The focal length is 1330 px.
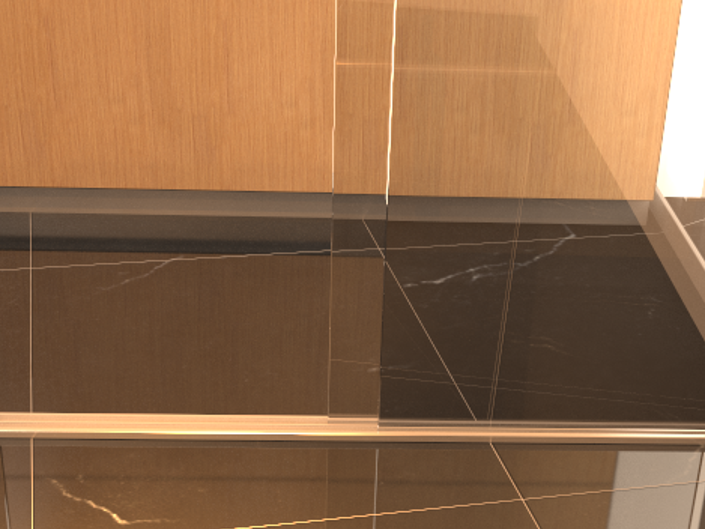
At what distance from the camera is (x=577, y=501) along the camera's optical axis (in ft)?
9.07

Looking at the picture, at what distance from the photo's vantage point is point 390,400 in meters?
2.93

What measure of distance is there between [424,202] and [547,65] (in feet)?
1.20

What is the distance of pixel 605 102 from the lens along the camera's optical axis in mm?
2664

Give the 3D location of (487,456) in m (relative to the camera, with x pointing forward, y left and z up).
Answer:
(2.92, -0.30, -0.42)

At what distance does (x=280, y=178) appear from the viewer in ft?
13.2

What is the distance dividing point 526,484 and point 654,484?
0.91 feet

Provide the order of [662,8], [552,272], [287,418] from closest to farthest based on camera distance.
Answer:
[662,8] < [552,272] < [287,418]

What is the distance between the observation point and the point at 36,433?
9.61 feet

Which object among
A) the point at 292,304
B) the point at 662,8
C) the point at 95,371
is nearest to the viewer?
the point at 662,8

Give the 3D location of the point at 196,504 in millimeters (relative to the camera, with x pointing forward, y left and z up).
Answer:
(2720, 322, -493)

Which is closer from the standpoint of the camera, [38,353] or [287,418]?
[287,418]

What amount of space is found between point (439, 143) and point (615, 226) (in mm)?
414

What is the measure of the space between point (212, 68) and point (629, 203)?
1.56 metres

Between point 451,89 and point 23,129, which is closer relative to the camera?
point 451,89

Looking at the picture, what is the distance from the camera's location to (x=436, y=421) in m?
2.96

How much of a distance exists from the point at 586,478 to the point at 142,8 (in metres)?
1.88

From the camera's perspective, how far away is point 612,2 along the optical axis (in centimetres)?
258

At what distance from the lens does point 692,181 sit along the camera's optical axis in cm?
274

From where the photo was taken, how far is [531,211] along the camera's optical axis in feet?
9.04

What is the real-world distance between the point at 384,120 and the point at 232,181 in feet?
4.59

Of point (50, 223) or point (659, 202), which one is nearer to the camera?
point (659, 202)

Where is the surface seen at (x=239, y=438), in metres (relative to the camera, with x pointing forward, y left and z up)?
(2.95, 0.25, -0.39)
